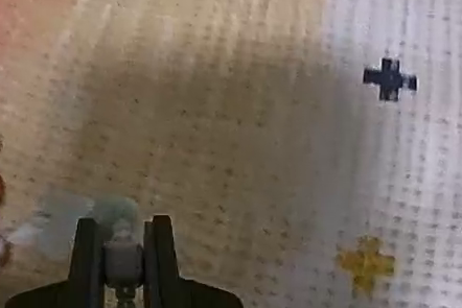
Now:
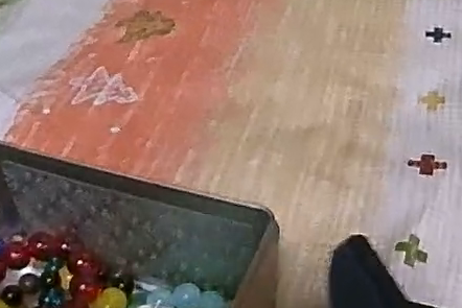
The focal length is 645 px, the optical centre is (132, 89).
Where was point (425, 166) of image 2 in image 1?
out of view
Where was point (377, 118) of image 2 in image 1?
out of view
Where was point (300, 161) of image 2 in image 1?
out of view
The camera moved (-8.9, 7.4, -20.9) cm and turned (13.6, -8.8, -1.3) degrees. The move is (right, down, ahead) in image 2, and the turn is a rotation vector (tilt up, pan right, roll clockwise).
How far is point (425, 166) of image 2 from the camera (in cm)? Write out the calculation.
Match in image 1: out of view, so can't triangulate
Depth by eye ≈ 29.5 cm
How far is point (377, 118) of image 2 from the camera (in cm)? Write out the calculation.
Match in image 1: out of view, so can't triangulate
Depth by eye ≈ 32.8 cm
